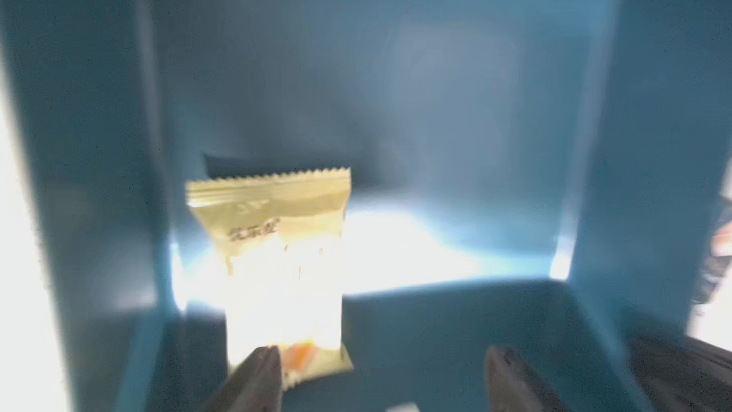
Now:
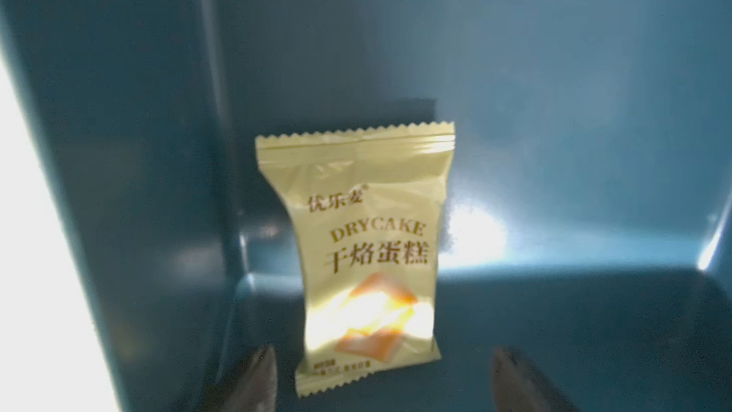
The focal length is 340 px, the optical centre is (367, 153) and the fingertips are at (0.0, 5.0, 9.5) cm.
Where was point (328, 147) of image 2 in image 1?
[248, 189]
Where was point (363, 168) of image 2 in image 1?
[277, 205]
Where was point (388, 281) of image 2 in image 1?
[300, 300]
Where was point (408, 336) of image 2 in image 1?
[319, 347]
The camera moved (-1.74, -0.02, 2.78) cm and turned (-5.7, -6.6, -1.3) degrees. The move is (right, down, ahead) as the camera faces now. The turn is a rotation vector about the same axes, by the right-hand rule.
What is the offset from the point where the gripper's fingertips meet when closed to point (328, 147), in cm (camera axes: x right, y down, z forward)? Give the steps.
Same point in image 1: (248, 189)
Lens distortion: small
With the camera's turn undone = (248, 189) rotated by (5.7, 6.6, 1.3) degrees = (291, 152)
Disparity in x = 291 - 328 = -37 px
Pixels from centre = 291 - 367 = -76 px
Depth = (focal length * move right - pixels from centre * move ahead) / disparity = (340 * (-1.74) - (-76) * 2.78) / (-37) = (-591.6 - (-211.28)) / (-37) = -380.32 / (-37) = 10.3 cm
Right of the camera = (x - centre x) * depth / focal length = (328 - 367) * 10.3 / 340 = -1.2 cm
Down from the camera = (y - centre y) * depth / focal length = (147 - 153) * 10.3 / 340 = -0.2 cm
From the fingertips = (right, down, depth) - fingertips = (-1.2, -0.2, 10.3) - (0.0, 5.0, 9.5) = (-1.2, -5.2, 0.8) cm
Between the fingers? no
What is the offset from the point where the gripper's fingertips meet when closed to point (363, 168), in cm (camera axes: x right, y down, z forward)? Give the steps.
Same point in image 1: (277, 205)
Lens distortion: small
With the camera's turn undone = (277, 205) rotated by (5.7, 6.6, 1.3) degrees = (318, 168)
Disparity in x = 318 - 363 = -45 px
Pixels from centre = 318 - 367 = -49 px
Depth = (focal length * move right - pixels from centre * move ahead) / disparity = (340 * (-1.74) - (-49) * 2.78) / (-45) = (-591.6 - (-136.22)) / (-45) = -455.38 / (-45) = 10.1 cm
Right of the camera = (x - centre x) * depth / focal length = (363 - 367) * 10.1 / 340 = -0.1 cm
Down from the camera = (y - centre y) * depth / focal length = (168 - 153) * 10.1 / 340 = 0.4 cm
From the fingertips = (right, down, depth) - fingertips = (-0.1, 0.4, 10.1) - (0.0, 5.0, 9.5) = (-0.1, -4.6, 0.6) cm
Between the fingers? no
